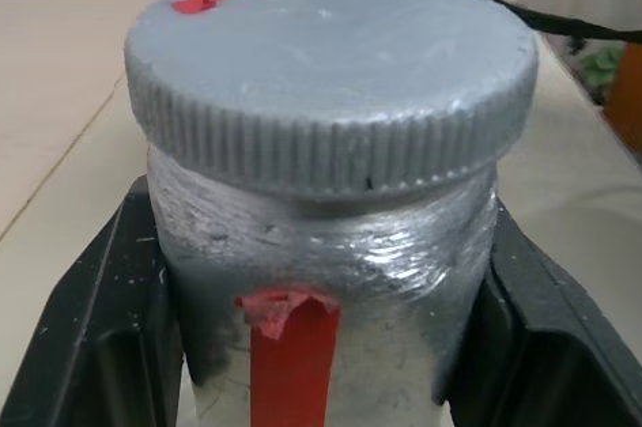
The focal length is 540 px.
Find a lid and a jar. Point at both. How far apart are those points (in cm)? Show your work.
Lid: at (351, 95), depth: about 5.2 cm
Jar: at (363, 61), depth: about 5.7 cm
Offset across the image: about 0.5 cm
Depth offset = 5.7 - 5.2 = 0.5 cm
Distance = sqrt(offset across the image^2 + depth offset^2) = sqrt(0.5^2 + 0.5^2) = 0.7 cm
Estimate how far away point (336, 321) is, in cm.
5.9
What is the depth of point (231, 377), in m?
0.068
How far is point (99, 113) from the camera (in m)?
0.444
